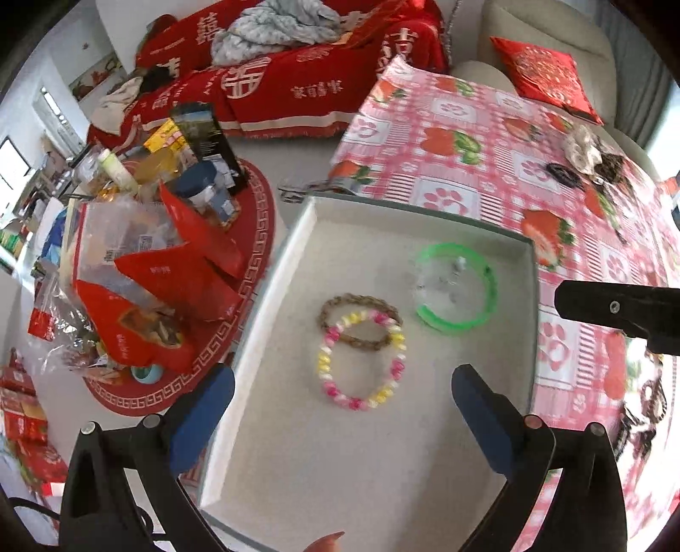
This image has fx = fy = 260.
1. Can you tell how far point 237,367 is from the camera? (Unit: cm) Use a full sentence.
Point 237,367 is at a depth of 17.0 centimetres.
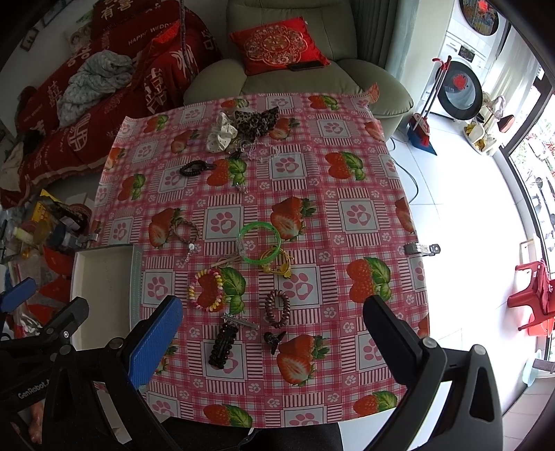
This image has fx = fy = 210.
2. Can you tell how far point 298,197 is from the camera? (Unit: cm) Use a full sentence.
Point 298,197 is at a depth of 39.9 centimetres.
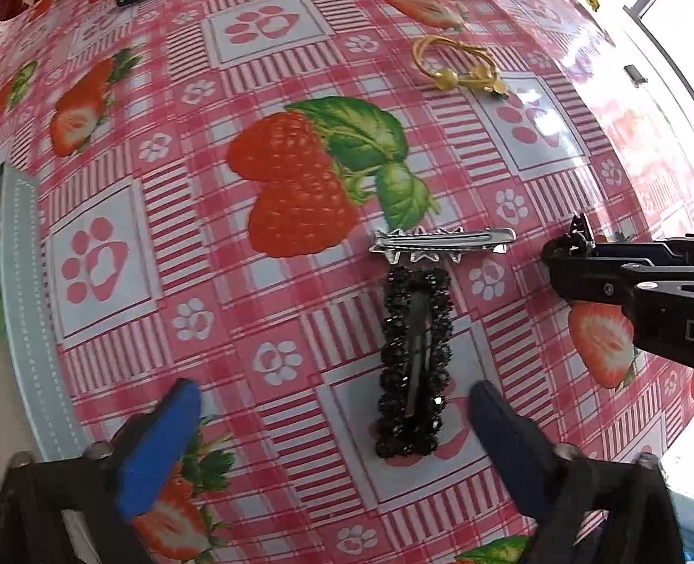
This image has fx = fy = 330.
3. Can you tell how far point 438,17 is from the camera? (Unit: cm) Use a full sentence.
Point 438,17 is at a depth of 16.8 centimetres.
